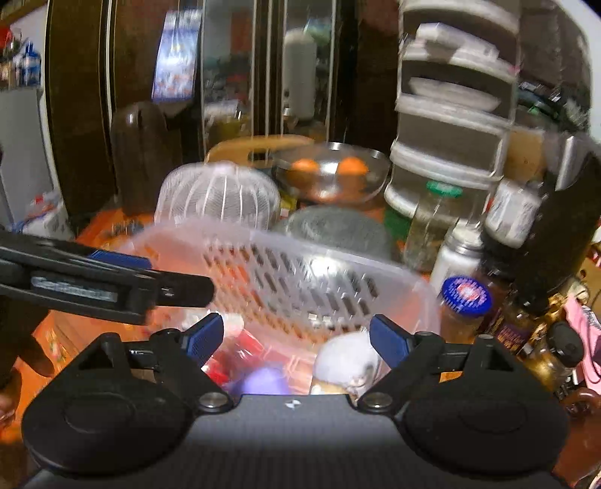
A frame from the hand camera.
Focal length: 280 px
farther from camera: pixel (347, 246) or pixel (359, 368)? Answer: Pixel (347, 246) is more distant.
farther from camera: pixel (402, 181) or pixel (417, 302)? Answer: Pixel (402, 181) is more distant.
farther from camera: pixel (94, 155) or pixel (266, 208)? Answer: Pixel (94, 155) is more distant.
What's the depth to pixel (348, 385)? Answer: It's roughly 7.3 inches from the lens.
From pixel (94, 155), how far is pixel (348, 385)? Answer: The distance is about 48.3 inches.
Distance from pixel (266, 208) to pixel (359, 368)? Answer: 12.6 inches or so.
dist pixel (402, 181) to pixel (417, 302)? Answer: I'd say 14.2 inches.
